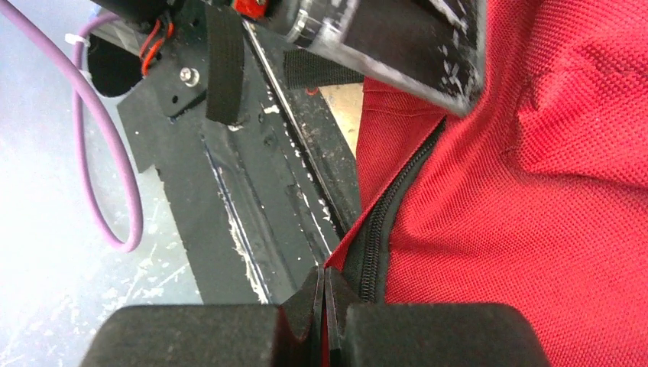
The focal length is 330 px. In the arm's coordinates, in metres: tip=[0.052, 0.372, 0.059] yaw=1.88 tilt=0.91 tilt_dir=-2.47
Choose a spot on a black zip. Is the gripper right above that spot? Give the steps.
Black zip: at (382, 229)
Going straight down, the gripper lands at: (359, 258)
Gap right in the image ≈ 0.022 m
Gap up in the image ≈ 0.017 m
Image right, in the arm's axes = (cos(yaw), sin(yaw)) = (cos(1.88), sin(1.88)) = (-0.304, 0.953)
Image up, in the arm's axes = (-sin(yaw), cos(yaw)) = (-0.953, -0.304)
Move = gap right × image right + gap up × image up = 0.022 × (-0.304, 0.953) + 0.017 × (-0.953, -0.304) = (-0.023, 0.016) m
Goal = tip + move = (0.052, 0.372) + (-0.023, 0.016) = (0.029, 0.388) m
Length of the move = √((-0.023)² + 0.016²) = 0.028 m
Lined up (within 0.02 m)? 0.028 ≥ 0.02, so no
